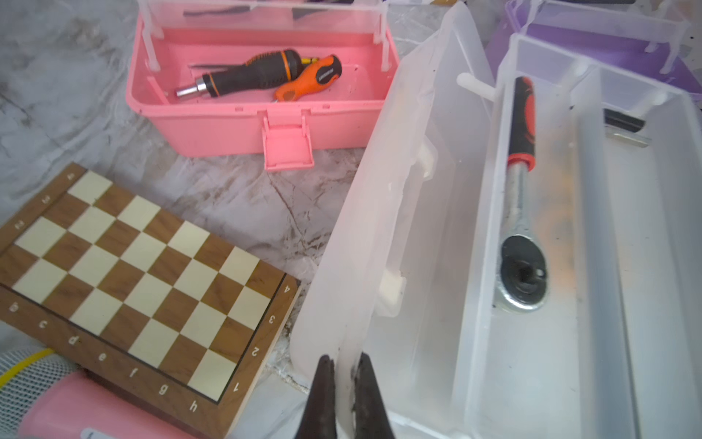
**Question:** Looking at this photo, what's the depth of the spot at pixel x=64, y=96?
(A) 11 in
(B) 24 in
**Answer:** (A) 11 in

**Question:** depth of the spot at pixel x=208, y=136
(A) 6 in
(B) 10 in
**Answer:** (B) 10 in

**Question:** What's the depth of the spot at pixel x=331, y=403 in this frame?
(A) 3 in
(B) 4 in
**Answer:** (A) 3 in

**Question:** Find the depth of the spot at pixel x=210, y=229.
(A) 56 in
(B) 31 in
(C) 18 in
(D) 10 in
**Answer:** (D) 10 in

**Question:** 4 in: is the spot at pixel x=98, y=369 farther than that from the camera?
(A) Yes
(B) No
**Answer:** (A) Yes

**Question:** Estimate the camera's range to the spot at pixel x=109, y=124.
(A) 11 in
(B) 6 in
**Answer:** (A) 11 in

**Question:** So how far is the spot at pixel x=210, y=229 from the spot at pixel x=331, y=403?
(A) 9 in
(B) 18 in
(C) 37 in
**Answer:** (A) 9 in

